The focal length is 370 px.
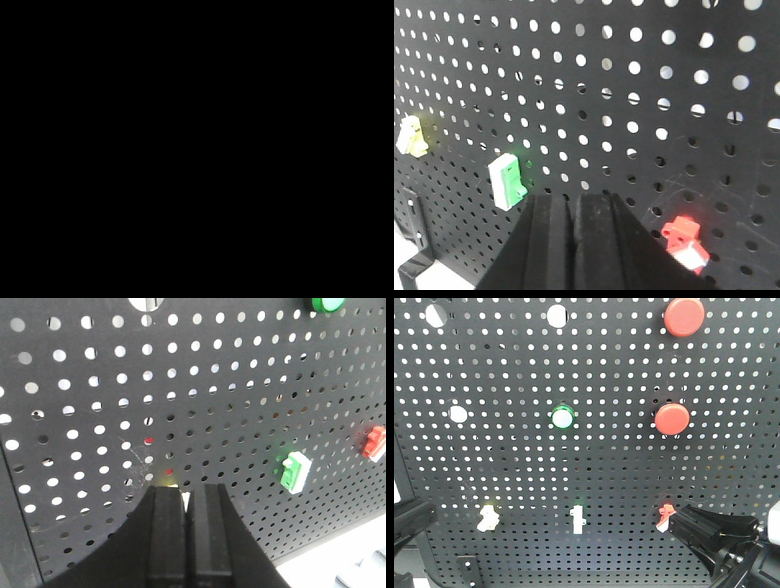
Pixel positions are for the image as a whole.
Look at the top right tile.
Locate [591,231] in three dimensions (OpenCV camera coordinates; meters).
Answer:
(0.001, 0.021, 0.089)

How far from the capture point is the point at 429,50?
275 mm

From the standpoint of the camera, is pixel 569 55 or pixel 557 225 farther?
pixel 569 55

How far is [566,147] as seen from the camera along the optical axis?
234mm

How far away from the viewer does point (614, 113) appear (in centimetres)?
20.3

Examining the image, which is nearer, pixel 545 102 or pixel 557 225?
pixel 557 225

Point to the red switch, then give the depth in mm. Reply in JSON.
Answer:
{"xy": [687, 242], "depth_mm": 197}

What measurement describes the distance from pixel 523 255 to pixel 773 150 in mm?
129

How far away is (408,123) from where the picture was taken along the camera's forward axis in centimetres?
31.7

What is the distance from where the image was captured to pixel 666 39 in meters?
0.169

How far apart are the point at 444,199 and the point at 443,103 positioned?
117mm

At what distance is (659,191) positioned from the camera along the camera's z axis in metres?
0.208

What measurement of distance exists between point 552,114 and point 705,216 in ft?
0.347

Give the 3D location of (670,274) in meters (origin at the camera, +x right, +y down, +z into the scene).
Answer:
(0.017, 0.026, 0.076)

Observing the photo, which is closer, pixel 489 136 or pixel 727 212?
pixel 727 212

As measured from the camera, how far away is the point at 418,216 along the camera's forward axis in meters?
0.404

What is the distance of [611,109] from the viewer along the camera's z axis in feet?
0.666

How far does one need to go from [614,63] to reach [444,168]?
22.2cm
